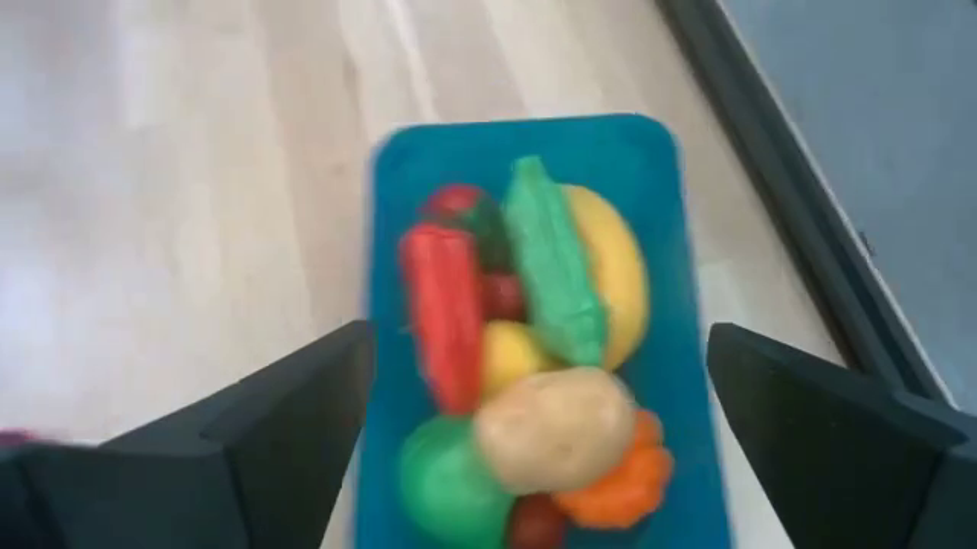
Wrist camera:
which is closer to the gripper fingertips, the red pepper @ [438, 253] or the yellow banana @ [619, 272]?
A. the red pepper B. the yellow banana
Answer: A
Relative to the green pod @ [568, 317], where is the yellow banana @ [619, 272] along the camera's left/right, up/down and forward/back axes?
A. left 1.0 inches, up 0.7 inches and forward 0.7 inches B. right 1.0 inches, up 0.7 inches and forward 0.7 inches
Answer: B
To open up space between the gripper and the tan potato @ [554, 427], which way should the gripper move sideways?
A. right B. left
Answer: B
Would going 3 inches forward leave the gripper's fingertips short of the tan potato?
A. Yes B. No
Answer: B
To bring the tan potato over to the green pod, does the robot need to move it down or up in the image?
A. down B. up
Answer: B
